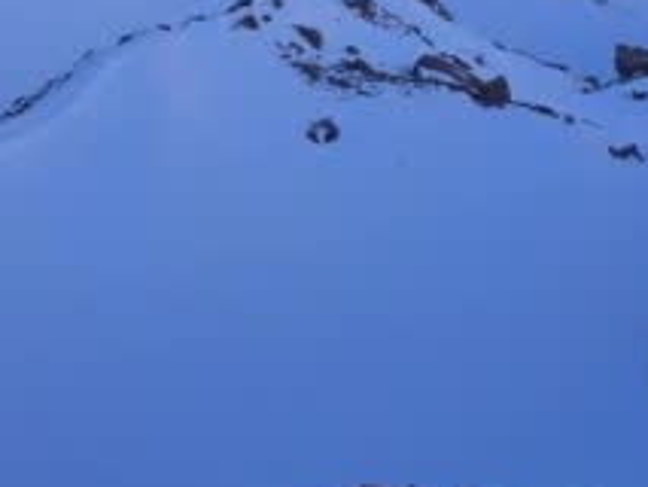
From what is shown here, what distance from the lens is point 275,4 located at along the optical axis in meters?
18.0

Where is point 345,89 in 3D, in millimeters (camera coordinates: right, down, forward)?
(288, -2001, 16017)

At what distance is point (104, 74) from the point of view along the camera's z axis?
1527 cm

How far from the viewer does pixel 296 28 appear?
57.8 ft

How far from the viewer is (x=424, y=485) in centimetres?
1040

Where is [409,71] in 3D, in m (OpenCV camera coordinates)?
(1.27, -2.54, 18.13)

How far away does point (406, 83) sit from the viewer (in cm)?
1677

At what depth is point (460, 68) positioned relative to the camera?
19.0 meters

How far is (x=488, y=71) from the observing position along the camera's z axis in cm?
2063

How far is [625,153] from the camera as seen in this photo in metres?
15.5

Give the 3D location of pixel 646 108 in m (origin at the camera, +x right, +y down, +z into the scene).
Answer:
(5.70, -2.38, 21.34)

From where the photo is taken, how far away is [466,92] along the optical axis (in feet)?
56.0
